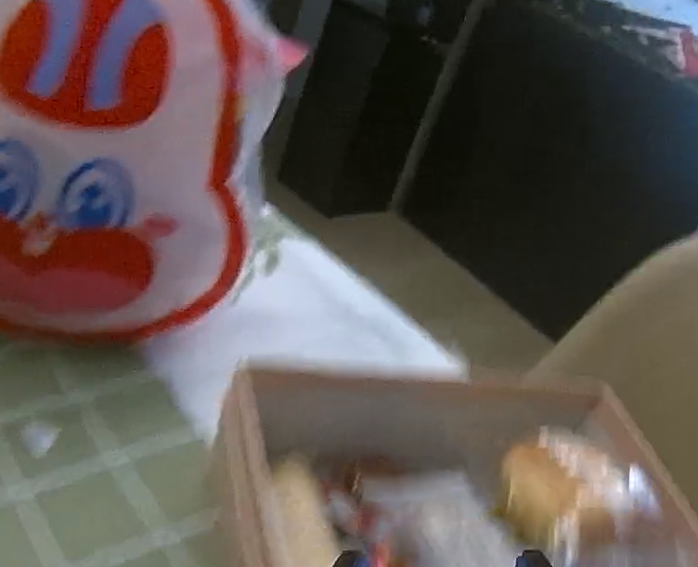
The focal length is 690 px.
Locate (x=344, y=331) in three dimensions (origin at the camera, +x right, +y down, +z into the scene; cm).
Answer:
(-0.3, 3.0, 43.3)

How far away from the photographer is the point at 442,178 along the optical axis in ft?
7.958

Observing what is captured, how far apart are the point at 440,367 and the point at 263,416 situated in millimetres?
164

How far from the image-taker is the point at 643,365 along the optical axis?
2.109 feet

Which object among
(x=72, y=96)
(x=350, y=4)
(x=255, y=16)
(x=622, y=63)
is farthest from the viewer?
(x=350, y=4)

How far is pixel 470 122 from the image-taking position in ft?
7.523

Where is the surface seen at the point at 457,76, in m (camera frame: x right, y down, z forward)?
(0.351, -0.718, 2.297)

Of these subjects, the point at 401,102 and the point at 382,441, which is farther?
the point at 401,102

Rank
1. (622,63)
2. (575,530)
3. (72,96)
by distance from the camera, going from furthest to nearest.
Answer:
(622,63) → (72,96) → (575,530)

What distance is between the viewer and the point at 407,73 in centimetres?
223.6

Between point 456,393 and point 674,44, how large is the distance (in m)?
1.953

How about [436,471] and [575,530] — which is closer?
[575,530]

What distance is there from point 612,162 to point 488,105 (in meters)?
0.493

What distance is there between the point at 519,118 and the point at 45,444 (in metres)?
2.057

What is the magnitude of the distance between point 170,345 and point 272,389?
11.6 cm

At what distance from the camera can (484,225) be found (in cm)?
231.3

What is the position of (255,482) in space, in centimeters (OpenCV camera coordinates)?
(-3.3, 6.7, 23.1)

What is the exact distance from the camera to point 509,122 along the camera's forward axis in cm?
217.7

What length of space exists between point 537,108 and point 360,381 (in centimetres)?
196.4

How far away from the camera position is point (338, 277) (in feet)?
1.563

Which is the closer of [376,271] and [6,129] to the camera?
[6,129]

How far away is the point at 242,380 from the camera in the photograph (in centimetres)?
27.4

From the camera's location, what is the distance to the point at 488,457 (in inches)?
13.33
